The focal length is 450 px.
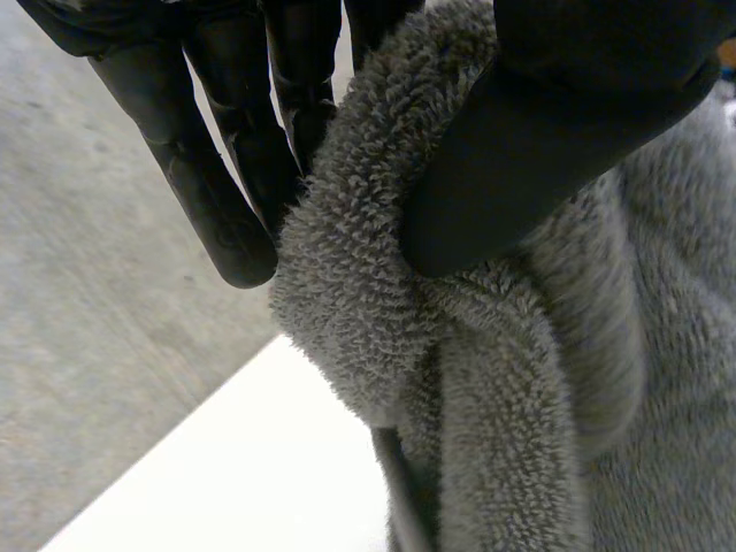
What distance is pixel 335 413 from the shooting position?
1.521 feet

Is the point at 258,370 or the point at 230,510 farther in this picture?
the point at 258,370

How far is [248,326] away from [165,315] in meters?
0.123

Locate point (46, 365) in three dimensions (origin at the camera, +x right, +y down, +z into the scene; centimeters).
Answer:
(-38.2, 10.1, 52.9)

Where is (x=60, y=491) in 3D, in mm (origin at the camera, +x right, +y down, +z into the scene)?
(-365, 251, 529)

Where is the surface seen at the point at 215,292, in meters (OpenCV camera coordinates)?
(-0.225, 0.019, 0.662)

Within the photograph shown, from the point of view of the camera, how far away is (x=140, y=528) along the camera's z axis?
446 millimetres

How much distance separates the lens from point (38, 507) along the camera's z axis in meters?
0.516

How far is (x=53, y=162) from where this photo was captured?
548 mm

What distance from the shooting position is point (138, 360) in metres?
0.592

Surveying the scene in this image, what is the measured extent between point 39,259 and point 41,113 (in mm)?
179

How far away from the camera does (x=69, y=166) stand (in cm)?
55.8

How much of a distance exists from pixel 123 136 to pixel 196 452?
42.0cm

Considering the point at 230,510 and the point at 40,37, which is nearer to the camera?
the point at 230,510

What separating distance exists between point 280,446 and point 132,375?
26.0 cm

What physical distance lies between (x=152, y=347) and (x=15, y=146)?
0.288 metres

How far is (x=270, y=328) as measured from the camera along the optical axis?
2.336 feet

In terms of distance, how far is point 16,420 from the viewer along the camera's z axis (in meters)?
0.509

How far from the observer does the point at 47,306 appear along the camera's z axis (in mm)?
534

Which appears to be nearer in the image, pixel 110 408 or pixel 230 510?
pixel 230 510

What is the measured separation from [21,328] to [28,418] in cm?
10.4
